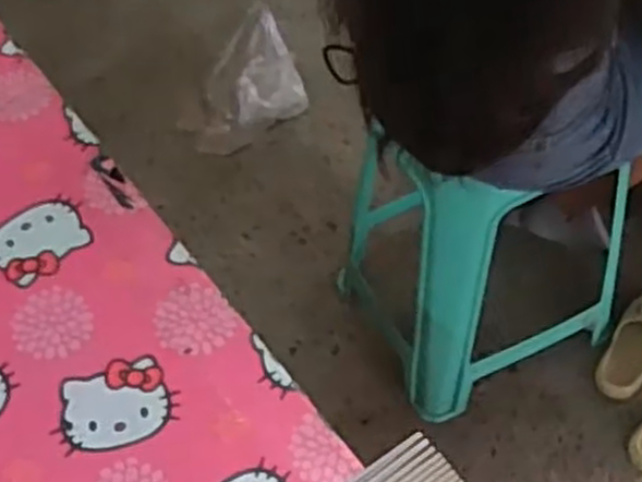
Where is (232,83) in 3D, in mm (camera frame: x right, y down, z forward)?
(-208, -374, 2088)

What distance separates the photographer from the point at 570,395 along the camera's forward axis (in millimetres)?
1526

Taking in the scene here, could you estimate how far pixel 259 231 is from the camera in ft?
6.093

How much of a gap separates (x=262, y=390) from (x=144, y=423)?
0.301ft

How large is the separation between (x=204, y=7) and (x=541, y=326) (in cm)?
132.9

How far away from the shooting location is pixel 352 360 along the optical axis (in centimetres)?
165.9

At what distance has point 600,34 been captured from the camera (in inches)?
34.48

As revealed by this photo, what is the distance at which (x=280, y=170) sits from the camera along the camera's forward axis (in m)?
1.887

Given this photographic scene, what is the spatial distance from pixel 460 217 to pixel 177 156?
98.3 centimetres

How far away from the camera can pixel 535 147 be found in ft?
3.173

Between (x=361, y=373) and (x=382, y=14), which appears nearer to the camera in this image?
(x=382, y=14)

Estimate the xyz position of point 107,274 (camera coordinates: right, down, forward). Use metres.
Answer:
(-0.179, 0.029, 0.736)

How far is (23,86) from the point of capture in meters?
0.870

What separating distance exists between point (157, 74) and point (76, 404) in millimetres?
1527

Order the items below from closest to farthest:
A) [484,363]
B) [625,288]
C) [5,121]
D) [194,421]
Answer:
[194,421], [5,121], [484,363], [625,288]

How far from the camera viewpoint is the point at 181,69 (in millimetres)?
2111

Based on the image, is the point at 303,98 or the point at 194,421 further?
the point at 303,98

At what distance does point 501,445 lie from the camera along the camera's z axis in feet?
4.924

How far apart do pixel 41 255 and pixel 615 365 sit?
1155mm

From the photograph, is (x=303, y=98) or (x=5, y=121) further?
(x=303, y=98)

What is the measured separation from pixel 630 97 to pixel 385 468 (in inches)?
34.68

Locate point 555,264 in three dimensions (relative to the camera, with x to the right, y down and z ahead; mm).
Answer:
(421, 42, 1506)

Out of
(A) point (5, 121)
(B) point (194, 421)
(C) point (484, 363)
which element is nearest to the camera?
(B) point (194, 421)
